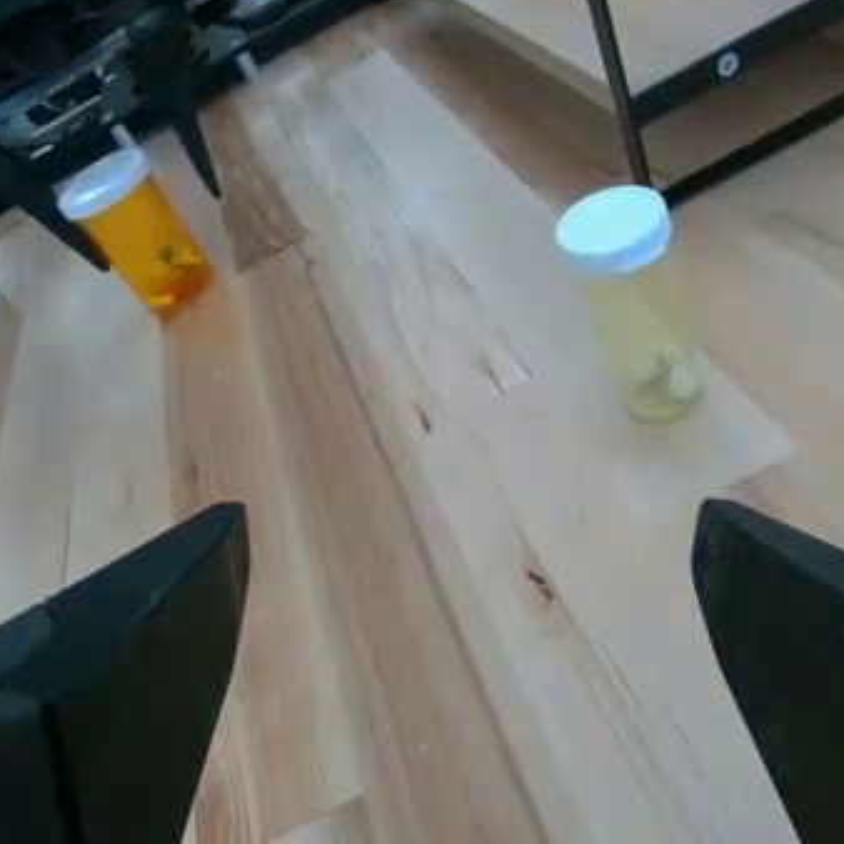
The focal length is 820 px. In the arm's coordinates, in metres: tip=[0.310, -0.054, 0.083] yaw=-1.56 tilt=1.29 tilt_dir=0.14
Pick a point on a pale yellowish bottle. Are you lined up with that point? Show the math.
Pale yellowish bottle: pixel (615, 230)
Spot straight below the gripper: (631, 810)
Offset right in the image ≈ 0.035 m
Offset up in the image ≈ 0.099 m
Image right, in the arm's axes = (cos(yaw), sin(yaw)) = (cos(-1.56), sin(-1.56)) = (0.011, -1.000)
Image up, in the arm's axes = (-sin(yaw), cos(yaw)) = (1.000, 0.011)
Move = offset right × image right + offset up × image up = 0.035 × (0.011, -1.000) + 0.099 × (1.000, 0.011) = (0.099, -0.034) m
New position = tip + move = (0.310, -0.054) + (0.099, -0.034) = (0.409, -0.088) m
Length of the move = √(0.099² + (-0.034)²) = 0.105 m
Lined up (within 0.02 m)? 0.105 ≥ 0.02, so no
